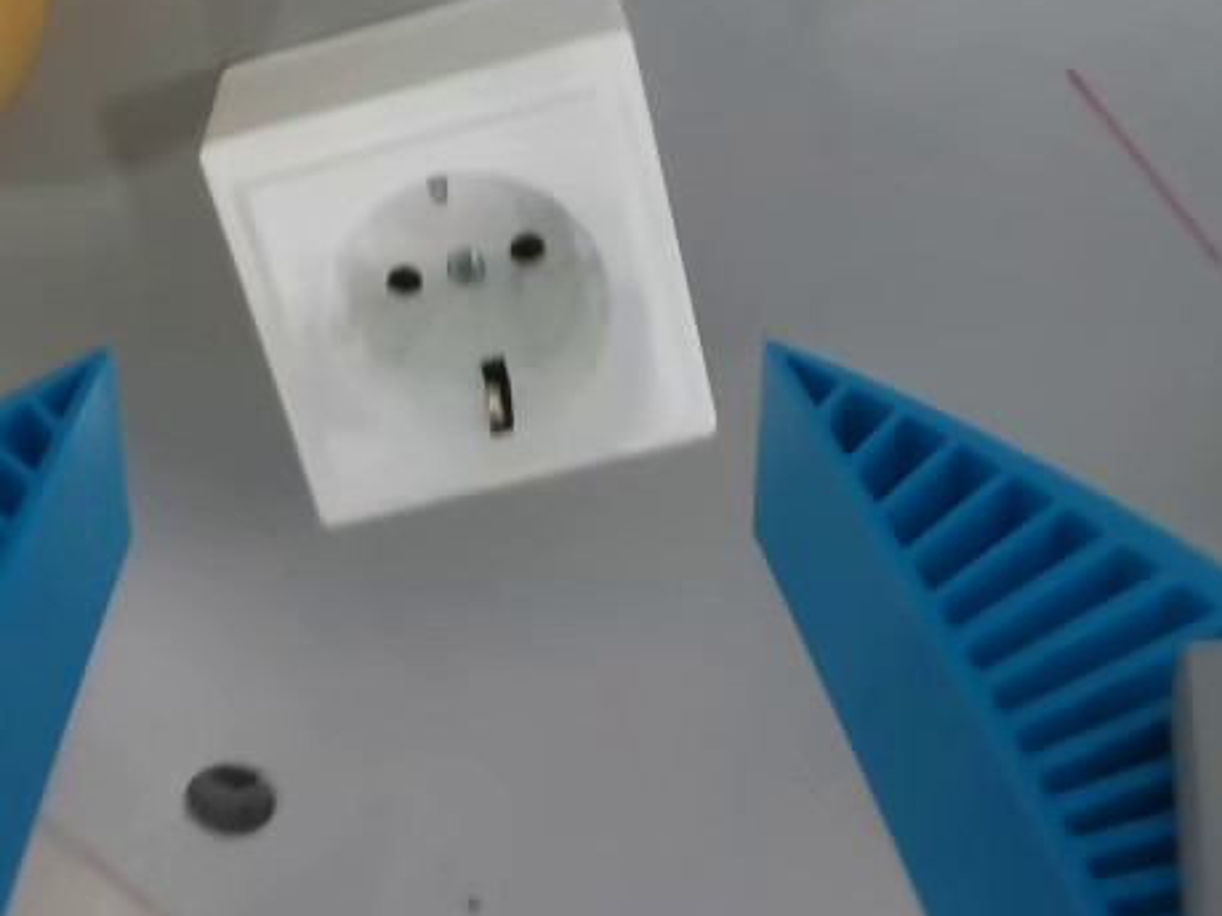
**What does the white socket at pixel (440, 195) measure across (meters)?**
0.060 meters.

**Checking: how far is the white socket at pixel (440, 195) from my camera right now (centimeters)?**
22.6 centimeters.

